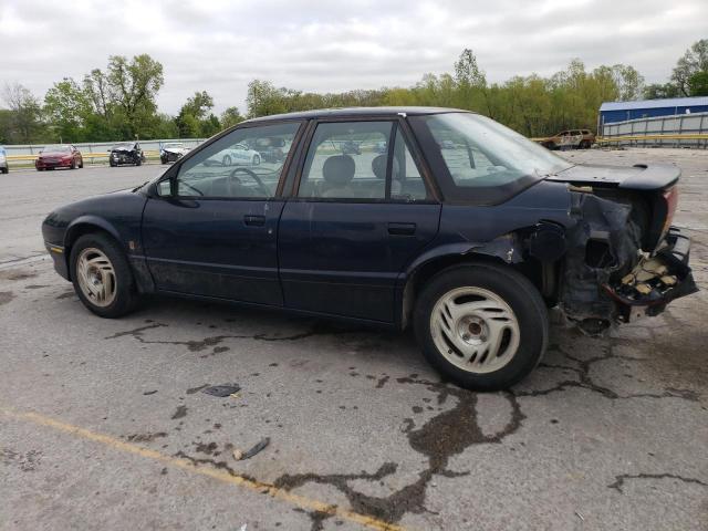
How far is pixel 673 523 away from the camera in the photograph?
204 centimetres

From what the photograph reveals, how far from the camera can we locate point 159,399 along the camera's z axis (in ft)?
10.2

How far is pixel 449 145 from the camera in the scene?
3311 millimetres

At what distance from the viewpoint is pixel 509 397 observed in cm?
305

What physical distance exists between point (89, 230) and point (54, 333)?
2.85 feet

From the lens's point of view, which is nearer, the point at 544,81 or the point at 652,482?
the point at 652,482

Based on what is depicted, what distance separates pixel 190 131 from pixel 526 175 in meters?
81.3

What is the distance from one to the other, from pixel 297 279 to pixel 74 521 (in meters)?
1.86

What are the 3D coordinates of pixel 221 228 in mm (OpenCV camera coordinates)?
(-920, -258, 3809)

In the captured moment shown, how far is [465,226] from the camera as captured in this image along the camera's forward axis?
3.05 meters

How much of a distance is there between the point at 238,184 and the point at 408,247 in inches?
54.9

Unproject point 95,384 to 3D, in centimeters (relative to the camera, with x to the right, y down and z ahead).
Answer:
(-157, 72, 333)

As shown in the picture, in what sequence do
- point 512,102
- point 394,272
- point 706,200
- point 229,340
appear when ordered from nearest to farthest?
point 394,272 → point 229,340 → point 706,200 → point 512,102

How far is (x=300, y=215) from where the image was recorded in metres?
3.52

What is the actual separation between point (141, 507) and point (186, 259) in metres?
2.11

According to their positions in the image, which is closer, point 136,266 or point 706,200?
point 136,266

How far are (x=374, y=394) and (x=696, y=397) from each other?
1.75 m

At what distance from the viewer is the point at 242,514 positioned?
2.16m

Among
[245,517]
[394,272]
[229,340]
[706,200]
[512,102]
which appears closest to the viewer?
[245,517]

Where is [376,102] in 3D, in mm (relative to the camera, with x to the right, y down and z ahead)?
(3047, -21922, 73562)

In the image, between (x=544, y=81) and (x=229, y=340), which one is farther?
(x=544, y=81)

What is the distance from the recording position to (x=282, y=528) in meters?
2.08

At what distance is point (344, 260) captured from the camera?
3.41 m
